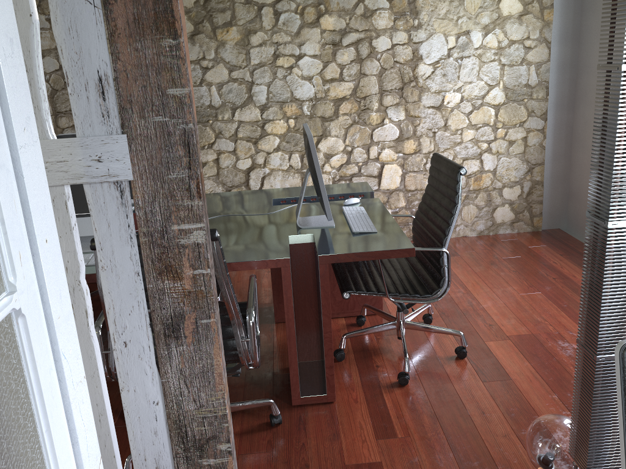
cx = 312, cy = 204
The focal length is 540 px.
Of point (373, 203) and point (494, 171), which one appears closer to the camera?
point (373, 203)

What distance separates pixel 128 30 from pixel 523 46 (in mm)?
3676

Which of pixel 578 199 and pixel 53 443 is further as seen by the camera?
pixel 578 199

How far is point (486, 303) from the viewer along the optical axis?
3392mm

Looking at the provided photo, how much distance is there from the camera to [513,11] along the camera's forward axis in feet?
13.6

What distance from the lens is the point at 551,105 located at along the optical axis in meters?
4.38

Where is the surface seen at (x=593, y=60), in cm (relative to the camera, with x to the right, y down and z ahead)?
(212, -109, 408)

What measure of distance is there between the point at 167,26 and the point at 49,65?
3218 millimetres

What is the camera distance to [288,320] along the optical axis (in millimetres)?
2388

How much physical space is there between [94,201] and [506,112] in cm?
369

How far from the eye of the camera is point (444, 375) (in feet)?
8.77

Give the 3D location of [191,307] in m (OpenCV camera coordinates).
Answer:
(-0.34, 0.29, 1.51)

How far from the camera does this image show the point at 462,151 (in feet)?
14.5

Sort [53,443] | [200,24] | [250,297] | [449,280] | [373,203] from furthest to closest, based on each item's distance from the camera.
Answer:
[200,24]
[373,203]
[449,280]
[250,297]
[53,443]

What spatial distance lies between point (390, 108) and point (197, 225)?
3076 millimetres

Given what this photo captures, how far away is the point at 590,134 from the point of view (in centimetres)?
419

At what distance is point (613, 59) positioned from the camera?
135cm

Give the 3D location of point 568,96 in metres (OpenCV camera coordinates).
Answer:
(2.06, -0.87, 4.36)

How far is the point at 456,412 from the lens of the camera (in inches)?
94.3

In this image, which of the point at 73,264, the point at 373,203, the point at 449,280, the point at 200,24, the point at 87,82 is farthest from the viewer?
the point at 200,24

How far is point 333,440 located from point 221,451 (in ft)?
2.53

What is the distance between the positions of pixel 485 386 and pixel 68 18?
7.55 feet

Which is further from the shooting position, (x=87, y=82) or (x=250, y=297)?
(x=250, y=297)
